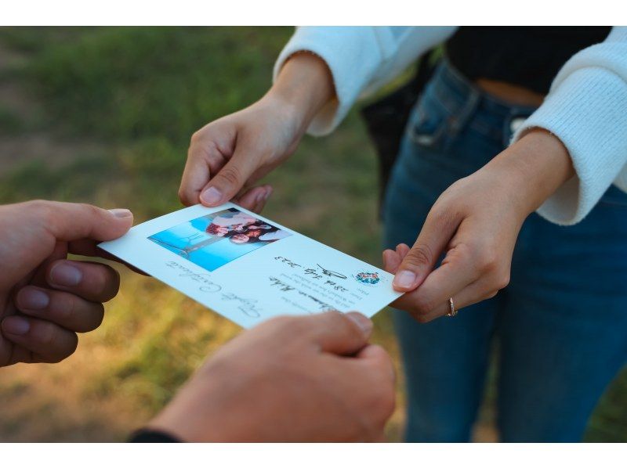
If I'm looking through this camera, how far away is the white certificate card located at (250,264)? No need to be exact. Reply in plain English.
The depth is 59 centimetres.
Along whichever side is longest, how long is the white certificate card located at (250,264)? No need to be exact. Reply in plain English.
About 20 centimetres, I think.
